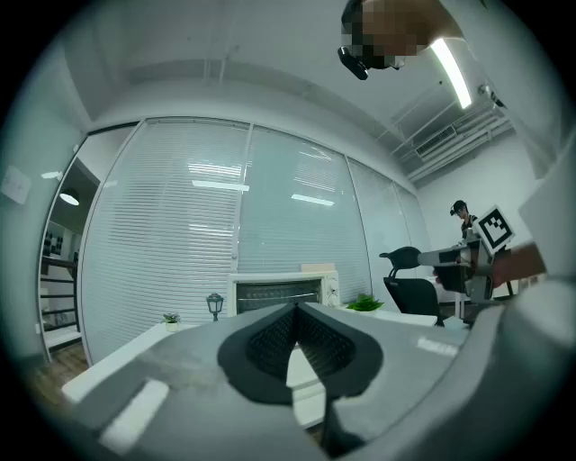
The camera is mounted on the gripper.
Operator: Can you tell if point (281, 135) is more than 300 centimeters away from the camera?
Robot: No.
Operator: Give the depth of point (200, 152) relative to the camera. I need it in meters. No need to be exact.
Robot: About 0.78 meters.
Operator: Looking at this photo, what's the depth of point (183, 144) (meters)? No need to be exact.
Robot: About 0.74 meters.
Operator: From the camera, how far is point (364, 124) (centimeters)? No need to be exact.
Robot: About 176 centimeters.
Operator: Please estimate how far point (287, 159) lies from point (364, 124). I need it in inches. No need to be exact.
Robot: About 74 inches.
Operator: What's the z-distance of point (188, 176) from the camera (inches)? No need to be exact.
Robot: About 28 inches.
